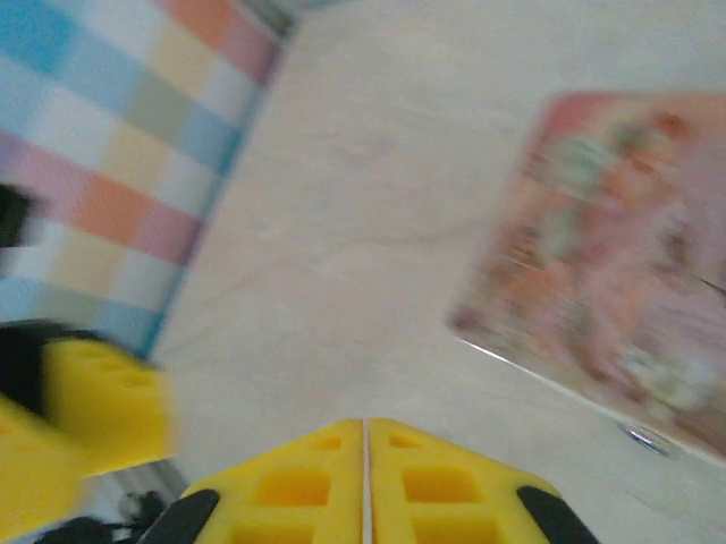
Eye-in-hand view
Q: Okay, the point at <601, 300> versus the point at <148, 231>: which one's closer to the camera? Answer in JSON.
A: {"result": "point at <601, 300>"}
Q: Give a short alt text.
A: Yellow gripper jaws over a pale surface
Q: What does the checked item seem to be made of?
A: Woven fabric
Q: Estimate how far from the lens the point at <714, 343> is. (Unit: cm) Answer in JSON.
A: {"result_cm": 20.5}
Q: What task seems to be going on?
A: A gripper seems to be approaching a flat, patterned item on a pale surface.
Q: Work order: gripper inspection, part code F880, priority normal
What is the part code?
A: F880
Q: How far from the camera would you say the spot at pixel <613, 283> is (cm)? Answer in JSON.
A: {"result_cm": 24.0}
